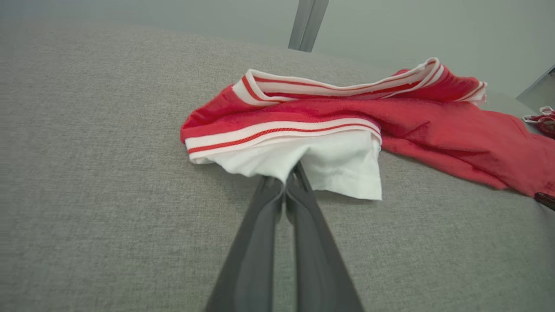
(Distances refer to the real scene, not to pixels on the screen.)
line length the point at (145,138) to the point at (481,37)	97 centimeters
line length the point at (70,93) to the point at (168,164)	12 centimeters
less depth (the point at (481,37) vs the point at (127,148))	The point at (127,148)
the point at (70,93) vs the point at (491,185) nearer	The point at (70,93)
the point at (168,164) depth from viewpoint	15 centimeters
